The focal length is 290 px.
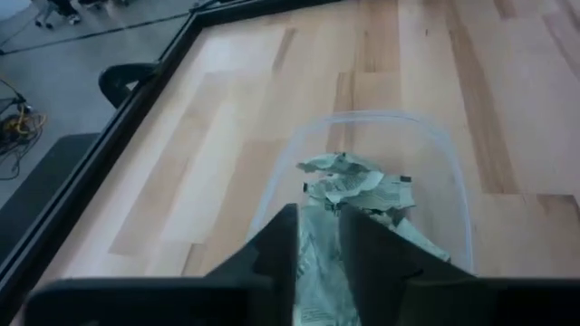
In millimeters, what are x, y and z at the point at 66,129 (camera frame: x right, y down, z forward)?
(-1612, -256, 2072)

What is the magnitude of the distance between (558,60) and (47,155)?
2507 mm

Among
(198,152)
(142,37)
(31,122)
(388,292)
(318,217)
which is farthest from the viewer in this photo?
(142,37)

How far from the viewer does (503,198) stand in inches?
6.69

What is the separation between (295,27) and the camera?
1.172ft

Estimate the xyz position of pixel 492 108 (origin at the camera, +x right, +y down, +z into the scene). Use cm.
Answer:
(14.4, -4.2, 21.0)

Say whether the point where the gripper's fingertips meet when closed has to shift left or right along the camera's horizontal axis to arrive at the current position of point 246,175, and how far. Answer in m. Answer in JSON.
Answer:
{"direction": "left", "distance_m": 0.047}

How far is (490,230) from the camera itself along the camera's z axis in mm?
161

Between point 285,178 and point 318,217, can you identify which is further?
point 285,178

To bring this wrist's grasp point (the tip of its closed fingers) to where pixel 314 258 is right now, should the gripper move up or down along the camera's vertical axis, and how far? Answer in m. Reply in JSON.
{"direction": "down", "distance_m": 0.029}

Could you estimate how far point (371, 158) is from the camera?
213mm

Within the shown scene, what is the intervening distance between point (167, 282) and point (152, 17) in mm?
3540

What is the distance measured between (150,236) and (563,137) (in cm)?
29.2

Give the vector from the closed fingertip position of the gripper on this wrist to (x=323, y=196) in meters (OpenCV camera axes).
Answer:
(0.008, -0.002, 0.058)

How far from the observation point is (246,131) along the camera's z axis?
268 mm

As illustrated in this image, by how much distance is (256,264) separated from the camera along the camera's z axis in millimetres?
62

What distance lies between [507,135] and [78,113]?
2.669m

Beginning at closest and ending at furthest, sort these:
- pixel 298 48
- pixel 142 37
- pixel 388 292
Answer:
pixel 388 292 < pixel 298 48 < pixel 142 37

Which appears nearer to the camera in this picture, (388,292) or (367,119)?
(388,292)

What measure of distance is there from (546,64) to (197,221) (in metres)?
0.290

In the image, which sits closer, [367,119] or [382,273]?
[382,273]

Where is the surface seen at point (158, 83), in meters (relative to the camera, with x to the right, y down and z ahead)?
(-0.161, -0.099, 0.350)

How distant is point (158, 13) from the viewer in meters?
2.951

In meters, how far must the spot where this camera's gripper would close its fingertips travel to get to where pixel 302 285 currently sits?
0.058

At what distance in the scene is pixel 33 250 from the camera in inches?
9.09

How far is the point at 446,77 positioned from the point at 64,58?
12.313 feet

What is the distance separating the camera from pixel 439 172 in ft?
0.628
